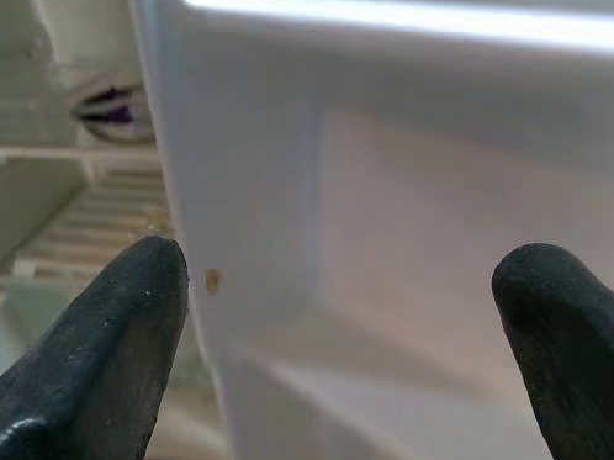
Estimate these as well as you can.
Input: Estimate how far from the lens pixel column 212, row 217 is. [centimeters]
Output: 27.4 centimeters or so.
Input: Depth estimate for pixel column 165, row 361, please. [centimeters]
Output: The depth is 8.7 centimeters.
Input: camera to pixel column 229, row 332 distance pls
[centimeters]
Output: 31.7 centimeters.
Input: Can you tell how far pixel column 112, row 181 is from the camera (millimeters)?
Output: About 804 millimeters from the camera.
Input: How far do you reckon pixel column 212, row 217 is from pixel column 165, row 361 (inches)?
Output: It comes to 7.5 inches.
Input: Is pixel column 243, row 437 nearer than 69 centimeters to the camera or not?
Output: Yes
